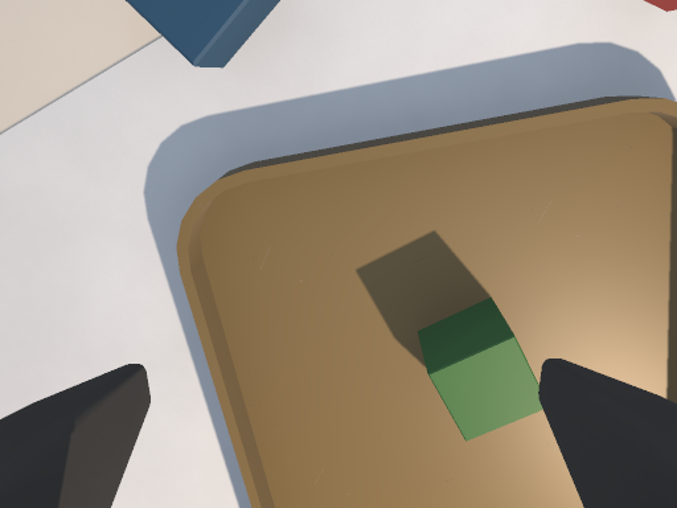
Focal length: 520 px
**How far from the cube seen at (479, 369) is point (413, 175), in centimetres? Just the number.**
8.6

**is the camera less than 12 centimetres away from the tray seen at (411, 258)**
no

**Is the cube seen at (479, 369) more than 50 centimetres from where the picture was taken?**
no

**Depth reading at point (413, 175), in centimetres? Just the number.**
22.5

**From the tray seen at (411, 258), how far is point (631, 183), in centimetres? Just the number.**
9.9

**What depth does the camera see point (631, 183) at, in centimetres? Just the number.**
22.3

**what depth is point (450, 320) at
Answer in centimetres. Just the number.**
24.2

**What is the depth value of point (640, 224), in centimetres? Just the number.**
22.9

